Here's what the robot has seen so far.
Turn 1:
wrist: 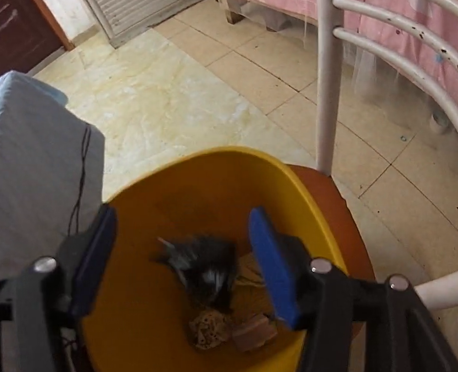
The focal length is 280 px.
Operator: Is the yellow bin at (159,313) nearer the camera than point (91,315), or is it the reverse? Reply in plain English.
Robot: Out of the yellow bin at (159,313) and point (91,315), closest to the camera is point (91,315).
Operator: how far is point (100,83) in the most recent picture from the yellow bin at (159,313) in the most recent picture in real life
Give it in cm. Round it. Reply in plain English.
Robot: In the real scene, the yellow bin at (159,313) in the most recent picture and point (100,83) in the most recent picture are separated by 162 centimetres, point to point.
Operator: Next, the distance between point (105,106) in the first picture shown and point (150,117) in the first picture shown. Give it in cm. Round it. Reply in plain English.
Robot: The distance of point (105,106) in the first picture shown from point (150,117) in the first picture shown is about 36 centimetres.
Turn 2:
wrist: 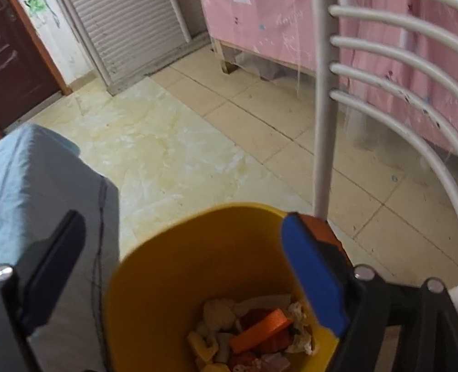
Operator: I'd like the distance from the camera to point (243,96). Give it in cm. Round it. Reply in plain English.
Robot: Along the camera's viewing axis, point (243,96) is 150 centimetres out.
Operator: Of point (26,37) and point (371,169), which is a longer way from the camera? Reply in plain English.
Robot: Comparing point (371,169) and point (26,37), the more distant object is point (26,37).
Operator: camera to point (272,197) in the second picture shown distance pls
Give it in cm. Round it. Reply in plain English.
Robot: The z-distance from the camera to point (272,197) in the second picture shown is 107 centimetres.
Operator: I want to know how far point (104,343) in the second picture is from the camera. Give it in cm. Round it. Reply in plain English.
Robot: The depth of point (104,343) in the second picture is 22 centimetres.
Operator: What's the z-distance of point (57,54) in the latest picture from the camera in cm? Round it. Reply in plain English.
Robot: The depth of point (57,54) in the latest picture is 191 centimetres.
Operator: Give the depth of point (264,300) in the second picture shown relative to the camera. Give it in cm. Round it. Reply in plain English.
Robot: The camera is separated from point (264,300) in the second picture shown by 41 centimetres.
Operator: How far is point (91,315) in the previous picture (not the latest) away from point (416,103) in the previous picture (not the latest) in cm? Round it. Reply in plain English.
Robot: Straight-line distance, point (91,315) in the previous picture (not the latest) to point (416,103) in the previous picture (not the latest): 109 centimetres.
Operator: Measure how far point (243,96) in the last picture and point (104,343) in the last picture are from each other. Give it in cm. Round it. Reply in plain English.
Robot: In the real scene, point (243,96) in the last picture and point (104,343) in the last picture are separated by 145 centimetres, point to point.
